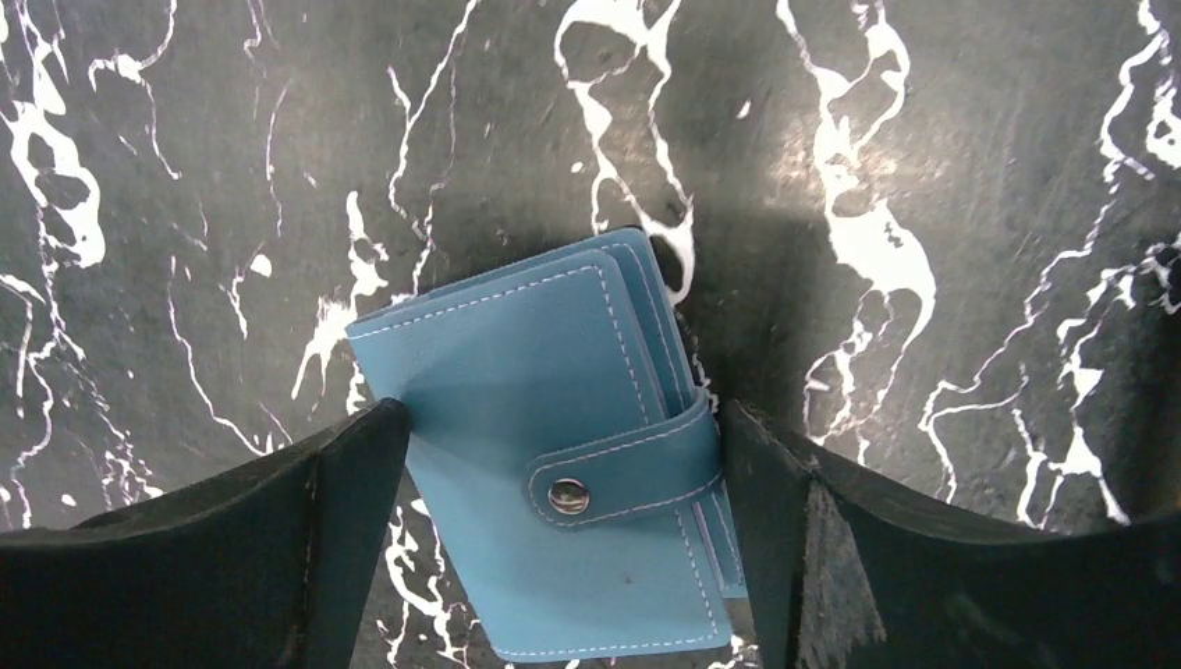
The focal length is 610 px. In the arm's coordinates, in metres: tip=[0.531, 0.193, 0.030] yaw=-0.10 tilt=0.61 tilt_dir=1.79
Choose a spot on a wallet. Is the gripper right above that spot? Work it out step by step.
Wallet: pixel (563, 459)
Spot straight below the gripper: (559, 412)
Offset right in the image ≈ 0.005 m
Offset up in the image ≈ -0.006 m
Image right, in the arm's axes = (cos(yaw), sin(yaw)) = (cos(-0.10), sin(-0.10)) = (0.995, -0.100)
Image up, in the arm's axes = (-sin(yaw), cos(yaw)) = (0.100, 0.995)
Move = offset right * image right + offset up * image up = 0.005 * (0.995, -0.100) + (-0.006) * (0.100, 0.995) = (0.004, -0.006) m
Target = tip + move = (0.531, 0.193) + (0.004, -0.006) = (0.535, 0.187) m
Distance to move = sqrt(0.004^2 + (-0.006)^2) = 0.007 m
Lined up (within 0.02 m)? 0.007 < 0.02, so yes
